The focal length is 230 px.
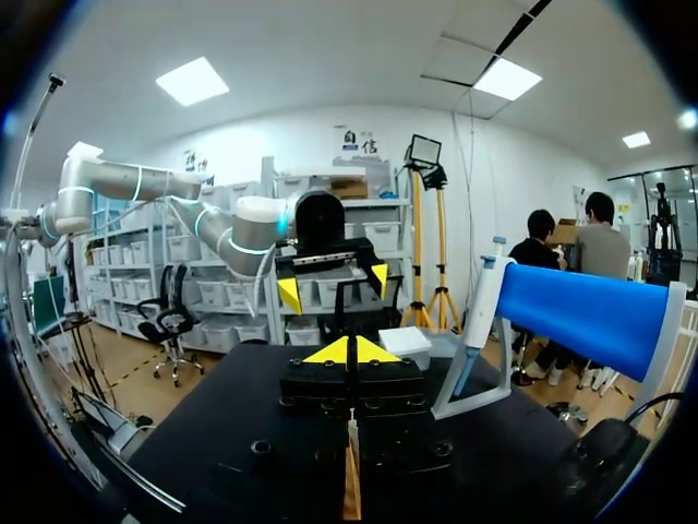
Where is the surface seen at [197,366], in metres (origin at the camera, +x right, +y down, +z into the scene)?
(-1.353, 0.958, 1.492)

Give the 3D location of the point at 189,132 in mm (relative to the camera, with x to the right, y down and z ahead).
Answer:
(-2157, -1613, 2121)

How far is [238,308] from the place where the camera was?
5.703ft

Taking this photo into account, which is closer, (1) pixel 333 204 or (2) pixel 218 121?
(1) pixel 333 204

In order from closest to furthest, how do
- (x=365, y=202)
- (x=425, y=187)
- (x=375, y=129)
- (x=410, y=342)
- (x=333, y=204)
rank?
(x=333, y=204)
(x=410, y=342)
(x=365, y=202)
(x=425, y=187)
(x=375, y=129)

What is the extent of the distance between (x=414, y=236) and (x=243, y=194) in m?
1.45

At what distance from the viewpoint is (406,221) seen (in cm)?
213.1

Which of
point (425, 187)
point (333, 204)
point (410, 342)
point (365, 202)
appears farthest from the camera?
point (425, 187)

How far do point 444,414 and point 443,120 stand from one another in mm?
2877

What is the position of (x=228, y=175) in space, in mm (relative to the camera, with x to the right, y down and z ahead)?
(-1410, -906, 2208)

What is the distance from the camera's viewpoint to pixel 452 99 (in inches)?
78.89

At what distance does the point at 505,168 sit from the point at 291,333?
3.08m

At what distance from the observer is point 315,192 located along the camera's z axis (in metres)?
0.30

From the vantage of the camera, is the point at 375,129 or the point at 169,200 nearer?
the point at 169,200

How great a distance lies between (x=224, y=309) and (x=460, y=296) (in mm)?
2409

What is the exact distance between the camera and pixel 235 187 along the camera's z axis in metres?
1.75

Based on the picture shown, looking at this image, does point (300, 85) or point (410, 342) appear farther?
point (300, 85)

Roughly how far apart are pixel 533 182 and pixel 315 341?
336.1cm

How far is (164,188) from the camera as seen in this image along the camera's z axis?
47.7 cm

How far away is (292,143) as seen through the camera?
2.22m

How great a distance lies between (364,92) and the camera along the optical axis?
1985mm

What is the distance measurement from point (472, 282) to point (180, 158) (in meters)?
3.93

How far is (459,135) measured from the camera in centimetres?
228.6
